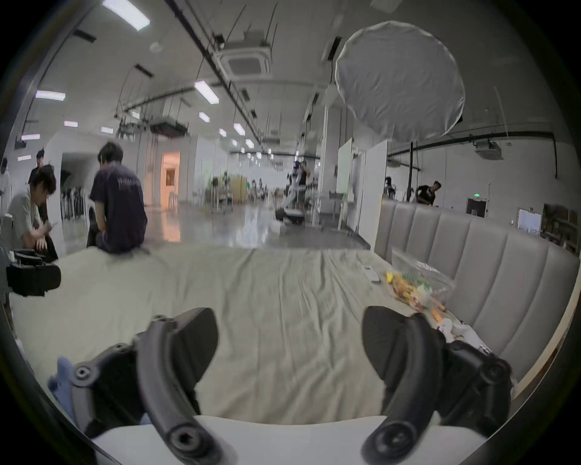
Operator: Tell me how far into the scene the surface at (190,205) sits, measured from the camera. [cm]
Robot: around 598.8 cm
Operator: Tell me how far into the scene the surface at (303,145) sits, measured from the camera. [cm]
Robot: around 674.2 cm
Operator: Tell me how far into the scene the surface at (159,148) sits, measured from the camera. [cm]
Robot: around 548.6 cm
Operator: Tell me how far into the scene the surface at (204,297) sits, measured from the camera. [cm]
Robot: around 48.8 cm
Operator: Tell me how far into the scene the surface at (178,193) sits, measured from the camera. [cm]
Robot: around 606.2 cm
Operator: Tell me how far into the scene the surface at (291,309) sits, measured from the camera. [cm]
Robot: around 48.9 cm
